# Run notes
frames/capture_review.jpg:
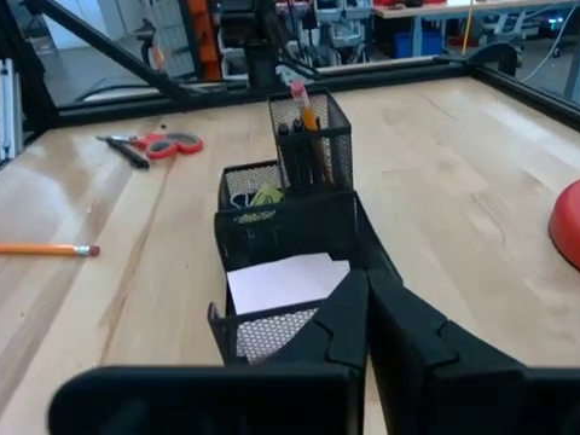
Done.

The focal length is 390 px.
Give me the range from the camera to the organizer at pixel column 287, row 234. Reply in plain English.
The distance between the lens and the organizer at pixel column 287, row 234 is 28.7 centimeters.
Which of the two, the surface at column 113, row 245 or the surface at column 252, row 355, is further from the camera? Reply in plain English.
Checking the surface at column 113, row 245 against the surface at column 252, row 355, the farther from the camera turns out to be the surface at column 113, row 245.
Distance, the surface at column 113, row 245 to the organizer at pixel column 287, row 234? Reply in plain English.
The Euclidean distance from the surface at column 113, row 245 to the organizer at pixel column 287, row 234 measures 16.5 centimeters.
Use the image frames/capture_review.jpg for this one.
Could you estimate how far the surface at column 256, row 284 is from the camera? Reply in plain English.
The surface at column 256, row 284 has a depth from the camera of 26.0 centimeters.
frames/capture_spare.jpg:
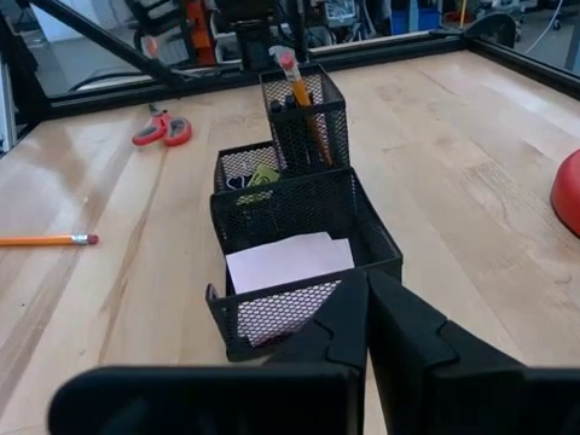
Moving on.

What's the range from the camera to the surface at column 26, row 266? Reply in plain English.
Along the camera's viewing axis, the surface at column 26, row 266 is 33.2 centimeters out.
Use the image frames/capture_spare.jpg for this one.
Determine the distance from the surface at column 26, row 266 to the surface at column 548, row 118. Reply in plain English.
The distance of the surface at column 26, row 266 from the surface at column 548, row 118 is about 51.9 centimeters.
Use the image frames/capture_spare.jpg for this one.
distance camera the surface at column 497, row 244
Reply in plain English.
The depth of the surface at column 497, row 244 is 26.2 centimeters.
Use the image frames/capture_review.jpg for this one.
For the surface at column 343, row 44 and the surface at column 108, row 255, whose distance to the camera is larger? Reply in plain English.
Out of the surface at column 343, row 44 and the surface at column 108, row 255, the one further from the camera is the surface at column 343, row 44.
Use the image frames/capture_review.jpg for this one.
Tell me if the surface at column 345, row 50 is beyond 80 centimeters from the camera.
Yes
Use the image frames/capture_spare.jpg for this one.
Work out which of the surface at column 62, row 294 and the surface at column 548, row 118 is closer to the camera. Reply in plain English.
Out of the surface at column 62, row 294 and the surface at column 548, row 118, closest to the camera is the surface at column 62, row 294.
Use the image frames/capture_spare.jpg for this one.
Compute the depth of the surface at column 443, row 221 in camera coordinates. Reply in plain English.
The surface at column 443, row 221 lies at roughly 29.2 centimeters from the camera.
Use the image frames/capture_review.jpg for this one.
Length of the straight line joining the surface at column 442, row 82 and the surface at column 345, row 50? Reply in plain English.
As the crow flies, the surface at column 442, row 82 to the surface at column 345, row 50 is 150.0 centimeters.
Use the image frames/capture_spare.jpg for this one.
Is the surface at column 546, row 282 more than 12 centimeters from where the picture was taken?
Yes
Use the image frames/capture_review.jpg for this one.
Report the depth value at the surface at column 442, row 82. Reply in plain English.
Measured from the camera, the surface at column 442, row 82 is 63.5 centimeters away.
